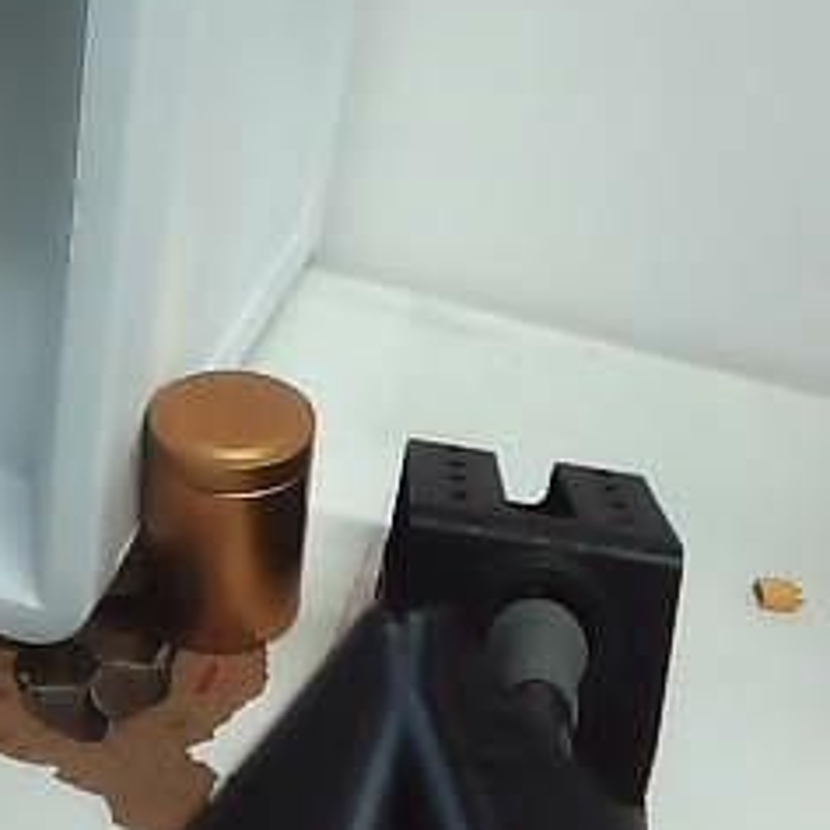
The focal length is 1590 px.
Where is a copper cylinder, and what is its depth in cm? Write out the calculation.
Pixel: (225, 429)
Opposite edges: (218, 653), (232, 373)
Size in the image = sqrt((232 - 218)^2 + (653 - 373)^2) = 280 px
Physical size ≈ 7.7 cm
Depth = focal length * physical size / size in the image = 1590 * 7.7 / 280 = 43.7 cm
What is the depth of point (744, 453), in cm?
57.5
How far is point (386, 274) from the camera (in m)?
0.647
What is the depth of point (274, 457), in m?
0.417
